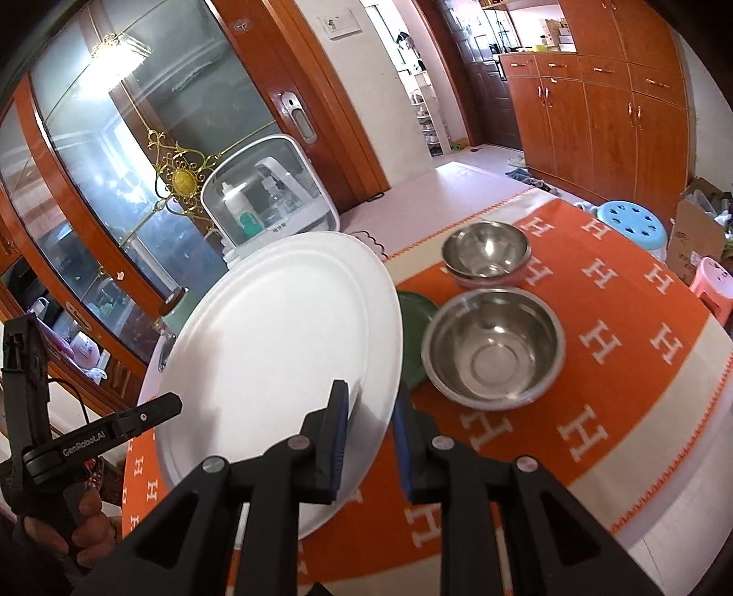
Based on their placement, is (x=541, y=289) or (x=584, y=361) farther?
(x=541, y=289)

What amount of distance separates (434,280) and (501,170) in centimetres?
234.6

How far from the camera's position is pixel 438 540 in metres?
0.19

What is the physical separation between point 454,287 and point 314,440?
14.05 inches

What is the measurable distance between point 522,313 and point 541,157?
209.4 centimetres

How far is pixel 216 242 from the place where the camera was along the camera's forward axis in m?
0.71

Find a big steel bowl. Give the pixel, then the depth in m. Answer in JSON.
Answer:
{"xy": [493, 349], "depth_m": 0.306}

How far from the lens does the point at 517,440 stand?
0.753 ft

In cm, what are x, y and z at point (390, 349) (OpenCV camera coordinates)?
(1.0, 1.4, 11.8)

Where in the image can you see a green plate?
(415,339)

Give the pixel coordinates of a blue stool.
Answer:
[635, 225]

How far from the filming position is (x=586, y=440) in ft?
0.63

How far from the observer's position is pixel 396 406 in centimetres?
9.9

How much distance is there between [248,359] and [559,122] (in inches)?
83.67

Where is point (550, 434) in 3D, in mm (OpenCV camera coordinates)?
(182, 118, 216)

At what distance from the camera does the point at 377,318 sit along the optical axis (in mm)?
132

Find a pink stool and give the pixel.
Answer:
(713, 284)

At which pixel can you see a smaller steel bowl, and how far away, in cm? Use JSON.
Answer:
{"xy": [486, 250], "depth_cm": 35.8}

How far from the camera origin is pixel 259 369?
192 mm

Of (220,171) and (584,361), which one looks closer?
(584,361)

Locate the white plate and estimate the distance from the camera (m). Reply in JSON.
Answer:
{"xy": [284, 339], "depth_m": 0.194}

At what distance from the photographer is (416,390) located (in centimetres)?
31.6
